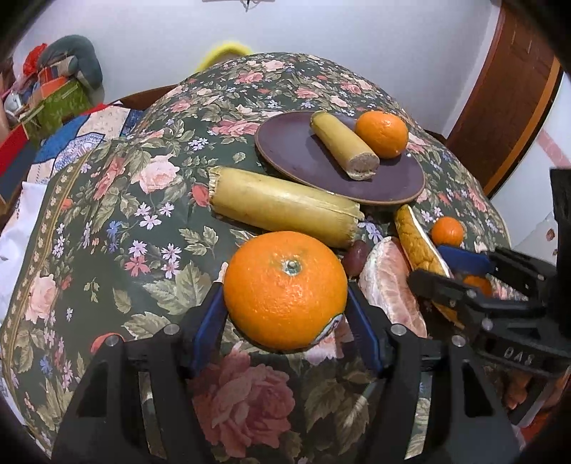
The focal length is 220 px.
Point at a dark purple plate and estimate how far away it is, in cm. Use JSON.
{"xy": [286, 140], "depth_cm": 22.8}
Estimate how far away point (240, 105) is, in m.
0.30
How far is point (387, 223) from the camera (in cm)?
18.4
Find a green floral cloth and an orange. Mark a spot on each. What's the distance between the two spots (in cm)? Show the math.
Green floral cloth: at (129, 245), depth ~ 11.6 cm
Orange: at (284, 281), depth ~ 8.9 cm
Gap in the image plane ~ 10.1 cm
Depth gap = 11.6 - 8.9 = 2.7 cm
Total distance = sqrt(gap in the image plane**2 + depth gap**2) = sqrt(10.1**2 + 2.7**2) = 10.5 cm
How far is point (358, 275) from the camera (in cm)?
14.3
